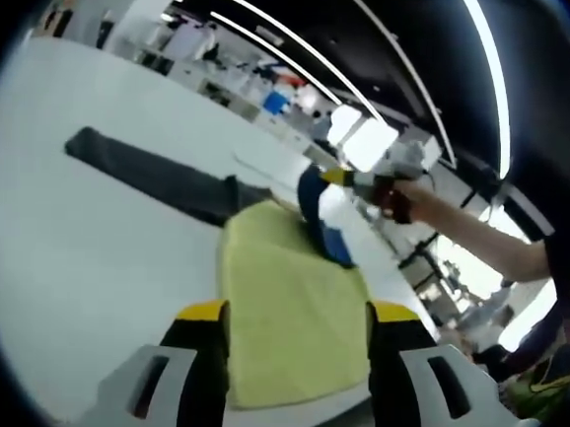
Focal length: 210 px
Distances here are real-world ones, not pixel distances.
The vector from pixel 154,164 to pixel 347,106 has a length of 655.4 centimetres.
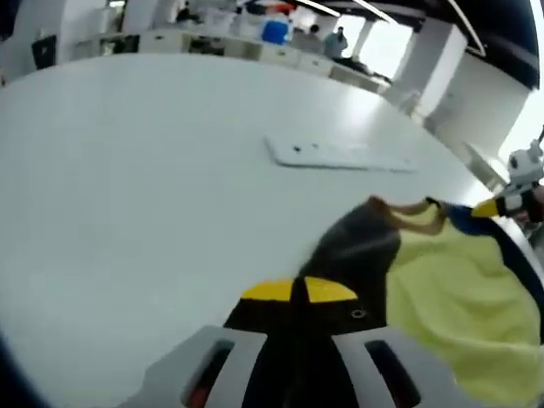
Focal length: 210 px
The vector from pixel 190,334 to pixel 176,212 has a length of 8.5 centimetres.
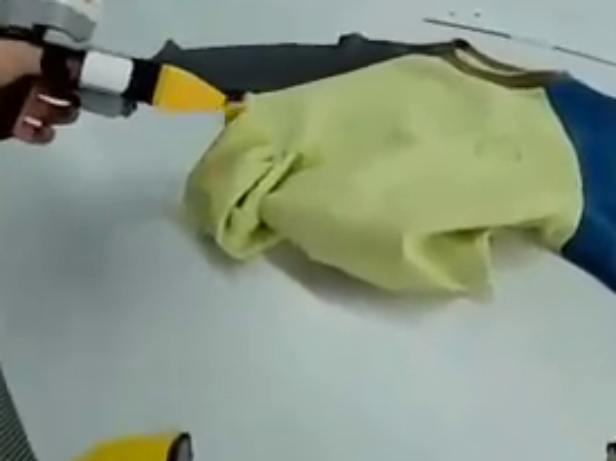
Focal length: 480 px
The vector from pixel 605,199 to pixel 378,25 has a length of 39.3 centimetres.
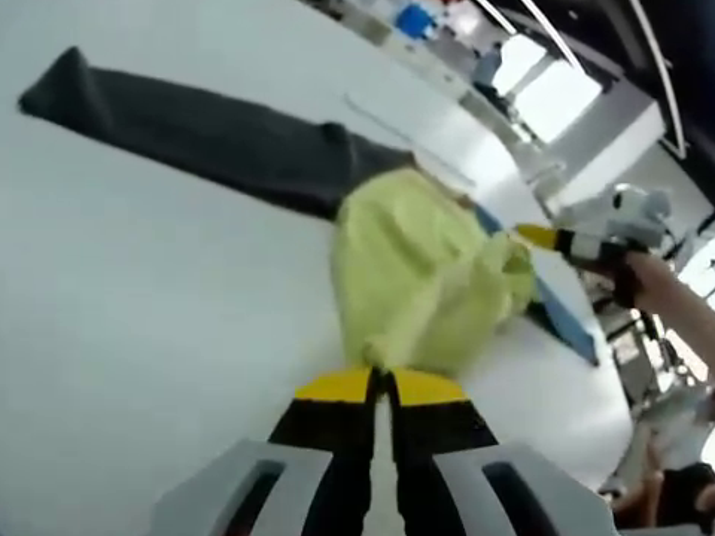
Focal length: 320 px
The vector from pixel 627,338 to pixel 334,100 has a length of 251.3 centimetres.
